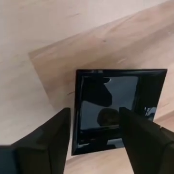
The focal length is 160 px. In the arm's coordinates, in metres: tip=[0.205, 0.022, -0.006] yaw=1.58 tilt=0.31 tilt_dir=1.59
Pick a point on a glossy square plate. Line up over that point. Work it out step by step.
Glossy square plate: pixel (119, 104)
Spot straight below the gripper: (95, 115)
Offset right in the picture ≈ 0.013 m
Offset up in the picture ≈ 0.010 m
Picture right, in the arm's axes = (cos(yaw), sin(yaw)) = (cos(1.58), sin(1.58)) = (-0.009, 1.000)
Picture up, in the arm's axes = (-sin(yaw), cos(yaw)) = (-1.000, -0.009)
Move = offset right * picture right + offset up * picture up = 0.013 * (-0.009, 1.000) + 0.010 * (-1.000, -0.009) = (-0.010, 0.013) m
New position = tip + move = (0.205, 0.022) + (-0.010, 0.013) = (0.195, 0.035) m
Distance to move = sqrt((-0.010)^2 + 0.013^2) = 0.016 m
Lined up before the move (within 0.02 m)? 0.016 < 0.02, so yes
